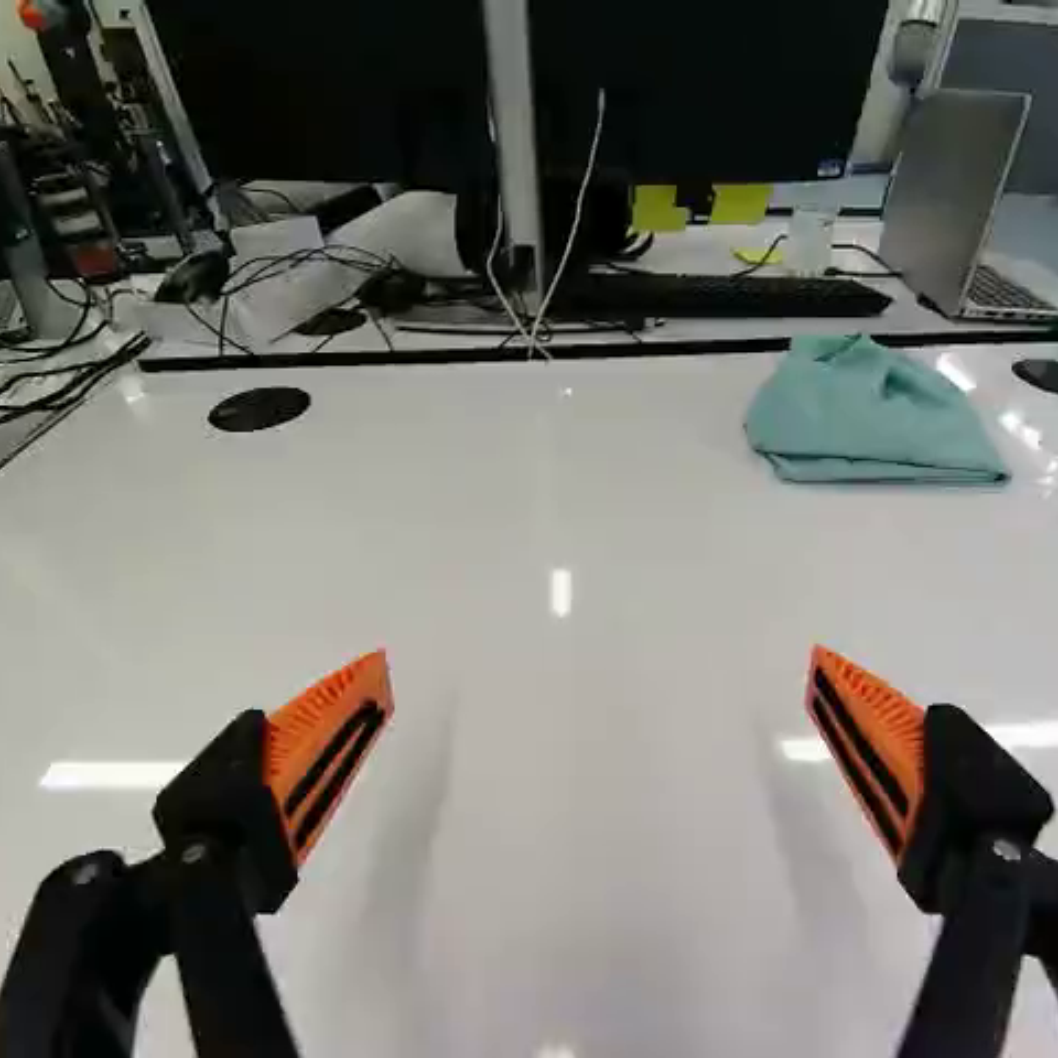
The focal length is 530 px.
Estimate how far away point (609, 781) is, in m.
0.234
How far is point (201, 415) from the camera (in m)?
0.501
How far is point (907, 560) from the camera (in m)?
0.348
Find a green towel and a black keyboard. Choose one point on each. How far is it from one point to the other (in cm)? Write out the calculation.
Green towel: at (847, 408), depth ≈ 43.2 cm
Black keyboard: at (583, 296), depth ≈ 65.9 cm
Gap in the image plane ≈ 29.8 cm
Depth gap = 65.9 − 43.2 = 22.7 cm
Straight-line distance = √(gap in the image plane² + depth gap²) = √(29.8² + 22.7²) = 37.5 cm
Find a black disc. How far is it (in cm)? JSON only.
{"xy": [254, 408], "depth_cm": 50.8}
